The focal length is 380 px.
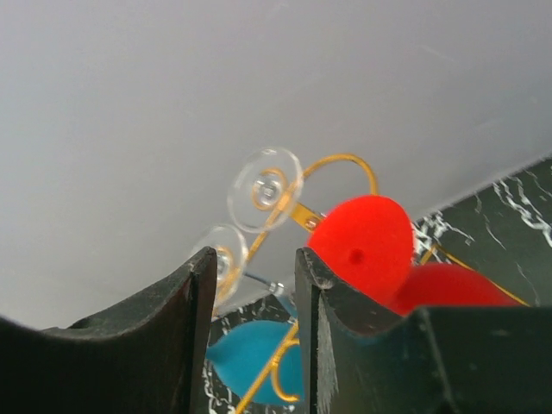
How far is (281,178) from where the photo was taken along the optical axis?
28.2 centimetres

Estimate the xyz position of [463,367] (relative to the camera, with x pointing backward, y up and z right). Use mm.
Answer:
(-31, -13, 16)

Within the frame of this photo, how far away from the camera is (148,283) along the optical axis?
0.654 metres

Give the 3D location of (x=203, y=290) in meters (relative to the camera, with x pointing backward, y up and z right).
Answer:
(-0.118, -0.026, -0.023)

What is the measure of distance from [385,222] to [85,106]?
0.311 m

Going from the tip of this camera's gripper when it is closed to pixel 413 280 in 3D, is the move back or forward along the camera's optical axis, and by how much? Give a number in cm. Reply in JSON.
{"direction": "forward", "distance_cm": 9.1}

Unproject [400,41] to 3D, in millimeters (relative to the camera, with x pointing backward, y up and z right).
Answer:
(-343, 151, 114)

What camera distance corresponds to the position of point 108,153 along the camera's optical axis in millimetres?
412

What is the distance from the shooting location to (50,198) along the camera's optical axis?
45.7 cm

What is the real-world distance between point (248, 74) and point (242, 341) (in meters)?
0.254

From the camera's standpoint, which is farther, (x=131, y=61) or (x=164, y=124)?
(x=164, y=124)

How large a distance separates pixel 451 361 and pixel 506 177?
56.3 centimetres

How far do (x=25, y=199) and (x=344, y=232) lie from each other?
16.52 inches

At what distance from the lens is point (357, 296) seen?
93mm

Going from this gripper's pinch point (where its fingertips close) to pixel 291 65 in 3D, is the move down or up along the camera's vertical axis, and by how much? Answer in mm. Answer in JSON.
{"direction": "up", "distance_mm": 151}

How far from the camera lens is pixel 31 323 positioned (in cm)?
72.4

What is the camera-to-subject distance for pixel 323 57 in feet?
1.141

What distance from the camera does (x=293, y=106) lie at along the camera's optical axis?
38.9 cm

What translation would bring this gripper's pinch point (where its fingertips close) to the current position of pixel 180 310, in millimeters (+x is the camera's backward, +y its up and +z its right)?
(60, -6, -14)

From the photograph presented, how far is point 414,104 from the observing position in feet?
1.326

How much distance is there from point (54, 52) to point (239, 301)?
53.8 centimetres

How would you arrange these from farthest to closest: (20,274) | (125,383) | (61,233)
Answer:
(20,274) → (61,233) → (125,383)

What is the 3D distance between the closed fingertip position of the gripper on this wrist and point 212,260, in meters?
0.018

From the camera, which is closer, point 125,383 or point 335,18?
point 125,383

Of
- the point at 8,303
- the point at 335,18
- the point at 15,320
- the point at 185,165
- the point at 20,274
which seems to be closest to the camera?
the point at 335,18

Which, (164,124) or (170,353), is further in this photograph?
(164,124)

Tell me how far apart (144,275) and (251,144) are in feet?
1.119
